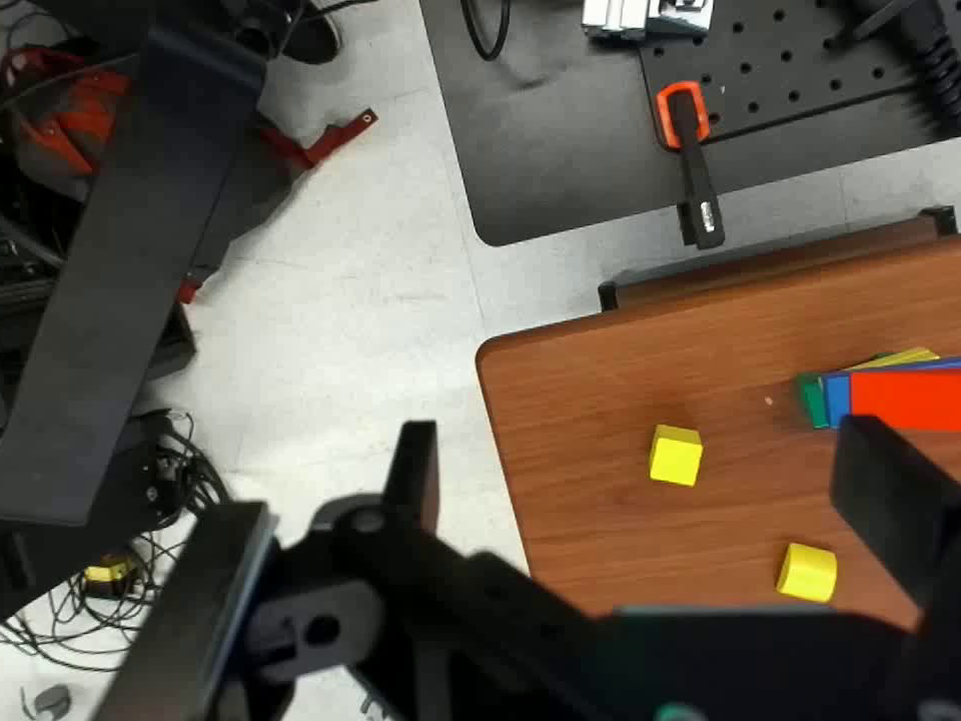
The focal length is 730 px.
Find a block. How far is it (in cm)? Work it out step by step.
Position in the image: (679, 447)
Endpoints: (670, 481), (680, 428)
Size in pixels = sqrt((680 - 670)^2 + (481 - 428)^2) = 54 px
Actual size: about 3.6 cm
Distance = focal length * actual size / size in pixels = 730 * 3.6 / 54 = 48.7 cm
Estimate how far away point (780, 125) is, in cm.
49.5
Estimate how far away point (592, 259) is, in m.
1.320
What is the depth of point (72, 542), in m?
1.311
